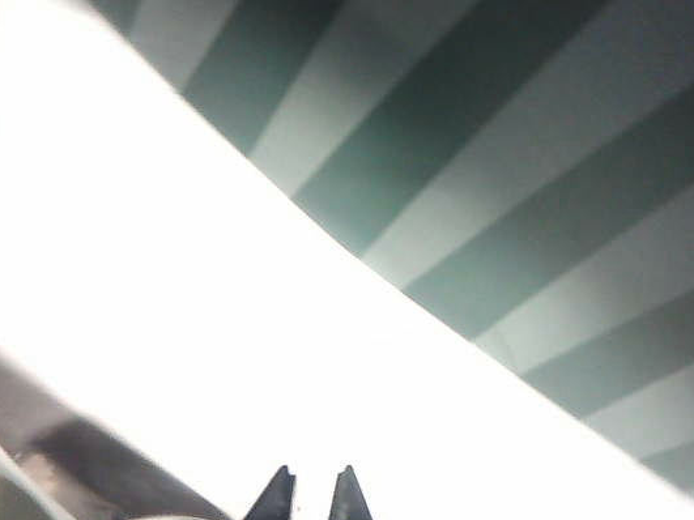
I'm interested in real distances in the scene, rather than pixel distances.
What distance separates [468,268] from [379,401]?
102 mm

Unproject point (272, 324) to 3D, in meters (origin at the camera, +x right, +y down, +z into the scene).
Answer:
(-0.041, 0.036, 0.334)

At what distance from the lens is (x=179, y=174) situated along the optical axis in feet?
1.029

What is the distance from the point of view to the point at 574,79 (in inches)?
8.55

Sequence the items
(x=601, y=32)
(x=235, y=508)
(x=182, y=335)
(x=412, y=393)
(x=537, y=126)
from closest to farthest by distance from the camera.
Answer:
(x=601, y=32) < (x=537, y=126) < (x=235, y=508) < (x=182, y=335) < (x=412, y=393)

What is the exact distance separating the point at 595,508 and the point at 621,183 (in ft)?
0.711

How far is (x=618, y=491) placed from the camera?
1.096 feet

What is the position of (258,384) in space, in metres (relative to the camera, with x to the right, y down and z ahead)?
(-0.046, 0.064, 0.309)

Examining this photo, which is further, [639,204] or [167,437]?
[167,437]

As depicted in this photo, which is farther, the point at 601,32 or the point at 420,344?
the point at 420,344

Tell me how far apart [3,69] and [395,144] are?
0.680ft

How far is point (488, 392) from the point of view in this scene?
0.323 meters

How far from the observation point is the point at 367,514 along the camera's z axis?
0.281 feet

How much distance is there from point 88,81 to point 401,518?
0.884 ft

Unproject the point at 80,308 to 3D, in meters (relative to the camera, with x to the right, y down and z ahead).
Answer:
(-0.125, 0.023, 0.288)

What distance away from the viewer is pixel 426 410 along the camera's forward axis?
34.7cm

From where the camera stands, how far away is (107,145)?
1.046 ft

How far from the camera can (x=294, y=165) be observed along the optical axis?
28.8cm

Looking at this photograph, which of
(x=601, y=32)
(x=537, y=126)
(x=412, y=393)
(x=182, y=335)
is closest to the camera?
(x=601, y=32)

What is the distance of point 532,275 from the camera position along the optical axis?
27.5 cm

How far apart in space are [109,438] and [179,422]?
0.105 feet

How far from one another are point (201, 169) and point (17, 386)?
5.07 inches

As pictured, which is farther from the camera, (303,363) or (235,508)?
(303,363)
